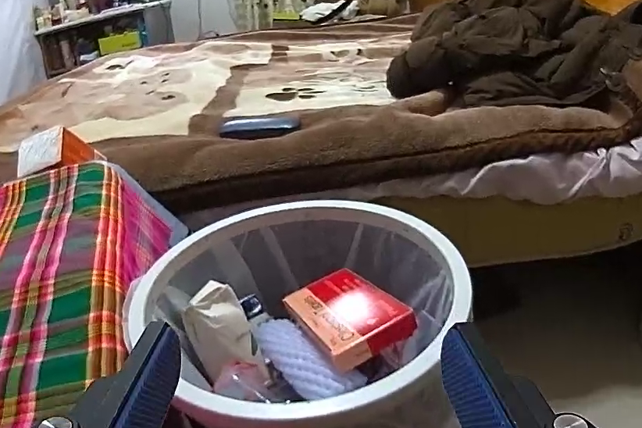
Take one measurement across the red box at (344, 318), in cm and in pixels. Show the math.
True size ≈ 6.1 cm
Opposite edges: (311, 337), (388, 293)
Size in the image = sqrt((388 - 311)^2 + (337 - 293)^2) = 89 px
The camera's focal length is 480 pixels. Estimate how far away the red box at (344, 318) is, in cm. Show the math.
Depth = focal length * true size / size in the image = 480 * 6.1 / 89 = 32.9 cm
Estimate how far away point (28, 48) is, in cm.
224.7
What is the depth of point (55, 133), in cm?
63.1
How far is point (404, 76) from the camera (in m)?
0.924
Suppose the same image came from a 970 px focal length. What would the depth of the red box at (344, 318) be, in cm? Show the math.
Depth = focal length * true size / size in the image = 970 * 6.1 / 89 = 66.5 cm
